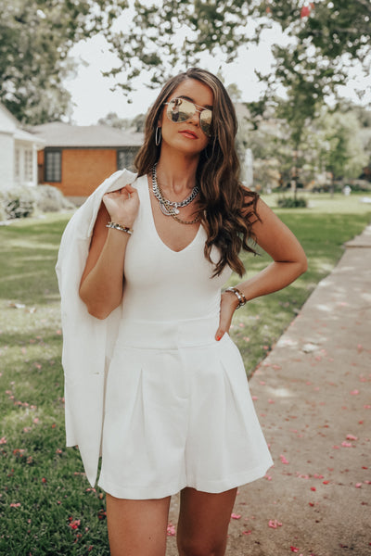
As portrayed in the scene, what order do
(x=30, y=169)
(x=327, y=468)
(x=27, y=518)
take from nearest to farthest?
(x=27, y=518)
(x=327, y=468)
(x=30, y=169)

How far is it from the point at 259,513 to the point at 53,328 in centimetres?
446

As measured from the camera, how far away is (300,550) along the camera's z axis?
3.07 m

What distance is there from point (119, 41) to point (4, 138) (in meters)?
21.1

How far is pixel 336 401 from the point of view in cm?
520

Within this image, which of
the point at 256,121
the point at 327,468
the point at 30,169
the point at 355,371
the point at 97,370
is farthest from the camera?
the point at 30,169

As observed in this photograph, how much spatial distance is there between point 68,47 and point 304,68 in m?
3.35

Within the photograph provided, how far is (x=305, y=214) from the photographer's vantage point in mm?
27703

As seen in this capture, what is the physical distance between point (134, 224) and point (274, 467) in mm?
2546

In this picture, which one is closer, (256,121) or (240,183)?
(240,183)

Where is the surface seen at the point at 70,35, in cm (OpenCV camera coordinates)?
(-148, -312, 763)

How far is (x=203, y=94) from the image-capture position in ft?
7.25

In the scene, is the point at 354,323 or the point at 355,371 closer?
the point at 355,371

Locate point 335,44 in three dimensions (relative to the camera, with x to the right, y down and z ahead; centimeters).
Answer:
(202, -314, 800)

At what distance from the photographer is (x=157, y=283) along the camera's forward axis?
2.07m

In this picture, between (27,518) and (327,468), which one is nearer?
(27,518)

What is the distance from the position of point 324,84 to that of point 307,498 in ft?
22.6

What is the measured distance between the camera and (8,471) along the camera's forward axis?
379 centimetres

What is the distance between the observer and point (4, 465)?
12.6ft

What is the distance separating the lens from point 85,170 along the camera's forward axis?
1328 inches

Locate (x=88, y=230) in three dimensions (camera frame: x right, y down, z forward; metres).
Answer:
(-0.33, -0.17, 2.05)

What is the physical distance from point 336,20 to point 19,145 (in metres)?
24.2

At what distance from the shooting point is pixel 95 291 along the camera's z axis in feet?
6.66
